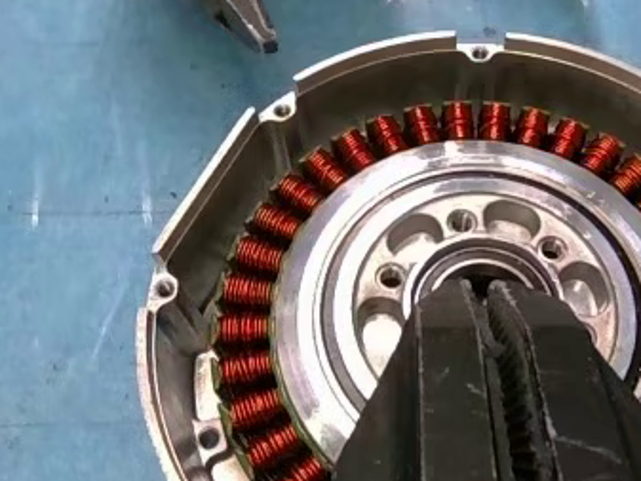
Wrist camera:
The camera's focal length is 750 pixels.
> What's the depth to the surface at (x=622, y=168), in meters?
0.118 meters.
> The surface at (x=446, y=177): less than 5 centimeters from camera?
No.
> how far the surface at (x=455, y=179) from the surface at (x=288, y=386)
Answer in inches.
1.6 inches.
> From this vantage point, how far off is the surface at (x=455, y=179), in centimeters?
11.8 centimeters.
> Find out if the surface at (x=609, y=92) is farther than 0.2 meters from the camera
No.
